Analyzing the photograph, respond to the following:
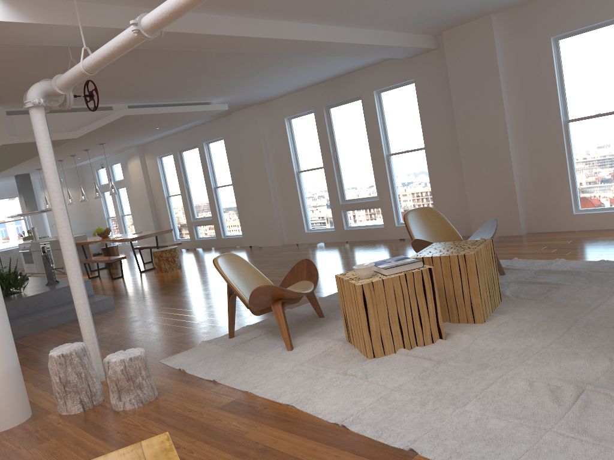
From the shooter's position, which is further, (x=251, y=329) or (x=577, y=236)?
(x=577, y=236)

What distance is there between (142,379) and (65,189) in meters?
14.0

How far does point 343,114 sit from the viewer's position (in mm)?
8783

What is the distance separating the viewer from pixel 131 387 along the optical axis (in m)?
3.42

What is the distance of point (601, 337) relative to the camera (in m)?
3.18

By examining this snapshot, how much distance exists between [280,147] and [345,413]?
754 centimetres

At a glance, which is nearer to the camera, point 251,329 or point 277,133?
point 251,329

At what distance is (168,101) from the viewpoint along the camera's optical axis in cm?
797

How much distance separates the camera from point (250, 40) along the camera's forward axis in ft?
16.7

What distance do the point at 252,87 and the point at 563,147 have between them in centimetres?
442

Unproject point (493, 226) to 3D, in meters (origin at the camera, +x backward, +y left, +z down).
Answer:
(-5.02, -1.76, -0.04)

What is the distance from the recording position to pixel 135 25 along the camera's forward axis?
9.72 feet

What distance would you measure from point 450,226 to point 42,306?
5292 millimetres

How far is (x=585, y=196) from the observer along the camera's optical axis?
643cm

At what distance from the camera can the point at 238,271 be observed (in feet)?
14.9

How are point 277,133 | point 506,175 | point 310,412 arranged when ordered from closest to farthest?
point 310,412 < point 506,175 < point 277,133

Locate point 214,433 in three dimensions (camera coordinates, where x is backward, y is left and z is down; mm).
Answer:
(-2868, 496, 1098)

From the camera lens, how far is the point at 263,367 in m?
3.73

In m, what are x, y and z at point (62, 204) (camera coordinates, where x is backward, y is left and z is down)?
(-3.94, 1.81, -0.19)

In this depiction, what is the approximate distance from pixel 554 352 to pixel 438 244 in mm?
1445

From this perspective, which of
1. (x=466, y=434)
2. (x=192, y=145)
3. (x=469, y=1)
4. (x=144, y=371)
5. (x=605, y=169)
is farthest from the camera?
(x=192, y=145)

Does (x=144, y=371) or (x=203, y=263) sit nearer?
(x=144, y=371)

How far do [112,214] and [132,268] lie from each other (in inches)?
204
